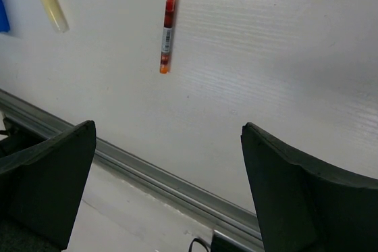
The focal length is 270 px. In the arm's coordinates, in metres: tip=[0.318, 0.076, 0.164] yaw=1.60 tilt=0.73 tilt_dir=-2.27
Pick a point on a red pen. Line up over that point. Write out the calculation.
Red pen: at (170, 7)
Going straight down, the gripper lands at: (257, 62)
Offset right in the image ≈ -0.098 m
Offset up in the image ≈ 0.048 m
Image right, in the arm's axes = (cos(yaw), sin(yaw)) = (cos(1.60), sin(1.60)) = (-0.029, 1.000)
Image up, in the arm's axes = (-sin(yaw), cos(yaw)) = (-1.000, -0.029)
Move = offset right × image right + offset up × image up = -0.098 × (-0.029, 1.000) + 0.048 × (-1.000, -0.029) = (-0.045, -0.099) m
Target = tip + move = (0.318, 0.076) + (-0.045, -0.099) = (0.273, -0.023) m
Distance to move = √((-0.045)² + (-0.099)²) = 0.109 m
Lined up before the move (within 0.02 m)? 0.109 ≥ 0.02, so no
